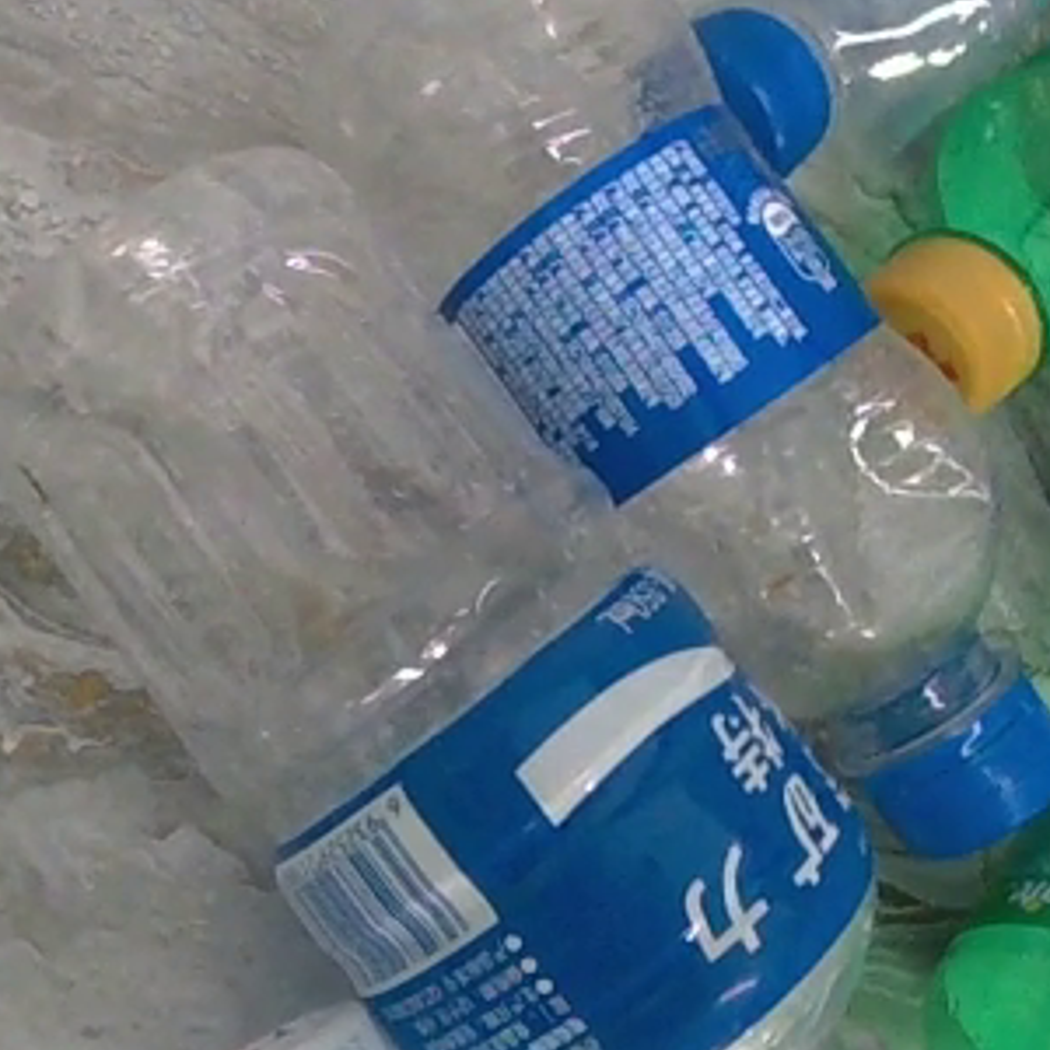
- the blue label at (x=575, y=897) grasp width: 0.06 m
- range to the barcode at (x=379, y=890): 0.15 m
